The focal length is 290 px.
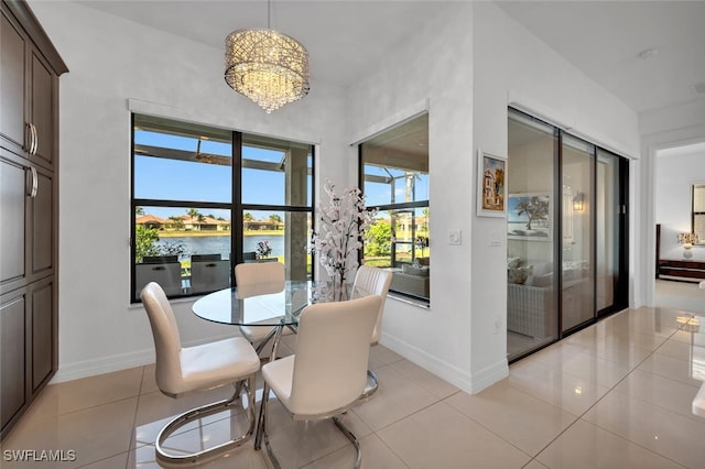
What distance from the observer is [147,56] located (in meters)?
2.79

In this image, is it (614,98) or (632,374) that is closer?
(632,374)

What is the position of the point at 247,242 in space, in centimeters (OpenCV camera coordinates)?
(-126, 10, 349)

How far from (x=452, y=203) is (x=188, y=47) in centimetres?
306

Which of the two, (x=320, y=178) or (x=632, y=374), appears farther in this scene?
(x=320, y=178)

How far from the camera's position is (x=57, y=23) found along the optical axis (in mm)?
2438

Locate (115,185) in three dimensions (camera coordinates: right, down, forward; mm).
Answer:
(-2172, -448, 2666)

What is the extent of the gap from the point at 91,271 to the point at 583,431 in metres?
3.96

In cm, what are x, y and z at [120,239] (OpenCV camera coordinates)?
(-214, 5, 270)

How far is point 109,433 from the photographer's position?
6.02ft

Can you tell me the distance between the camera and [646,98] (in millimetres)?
4109

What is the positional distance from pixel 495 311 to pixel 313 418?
183 cm

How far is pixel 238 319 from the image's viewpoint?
177cm

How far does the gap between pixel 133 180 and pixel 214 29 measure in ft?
5.48

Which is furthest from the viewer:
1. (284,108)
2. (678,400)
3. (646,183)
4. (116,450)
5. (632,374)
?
(646,183)

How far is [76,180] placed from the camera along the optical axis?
98.7 inches

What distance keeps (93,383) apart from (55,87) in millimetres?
2460

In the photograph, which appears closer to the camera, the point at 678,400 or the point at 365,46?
the point at 678,400

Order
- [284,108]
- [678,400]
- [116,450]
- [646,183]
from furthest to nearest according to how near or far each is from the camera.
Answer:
[646,183] > [284,108] > [678,400] > [116,450]

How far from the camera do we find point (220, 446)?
1.70 meters

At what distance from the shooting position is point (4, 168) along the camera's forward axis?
68.0 inches

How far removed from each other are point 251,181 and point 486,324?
2.92m

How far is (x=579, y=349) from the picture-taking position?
312 cm
